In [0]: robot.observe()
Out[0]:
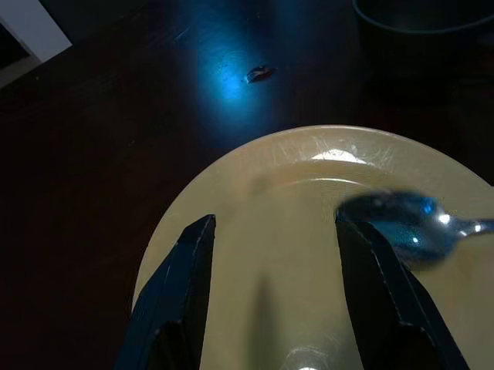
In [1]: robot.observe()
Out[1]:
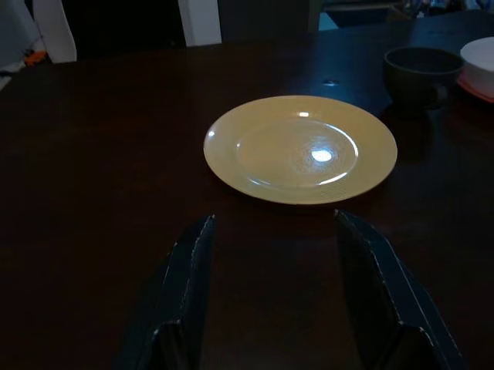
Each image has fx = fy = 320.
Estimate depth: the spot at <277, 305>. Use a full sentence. The distance between the lens and the spot at <277, 305> is 23.3 cm.
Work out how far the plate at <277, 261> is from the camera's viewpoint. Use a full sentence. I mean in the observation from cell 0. The camera is separated from the plate at <277, 261> by 17.7 cm.
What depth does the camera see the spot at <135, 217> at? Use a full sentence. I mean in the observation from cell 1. The estimated depth of the spot at <135, 217> from the camera is 30.7 cm.
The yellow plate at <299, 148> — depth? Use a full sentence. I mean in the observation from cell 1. The range from the camera to the yellow plate at <299, 148> is 36.1 cm.
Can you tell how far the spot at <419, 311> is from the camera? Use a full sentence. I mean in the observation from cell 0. The scene depth at the spot at <419, 311> is 6.7 cm.
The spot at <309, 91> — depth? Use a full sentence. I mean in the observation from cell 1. Measured from the camera, the spot at <309, 91> is 48.1 cm away.
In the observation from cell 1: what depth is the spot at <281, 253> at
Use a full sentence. In camera coordinates, the spot at <281, 253> has a depth of 26.5 cm.
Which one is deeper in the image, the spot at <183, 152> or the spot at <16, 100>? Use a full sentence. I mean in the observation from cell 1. Of the spot at <16, 100> and the spot at <183, 152>, the one with the larger depth is the spot at <16, 100>.
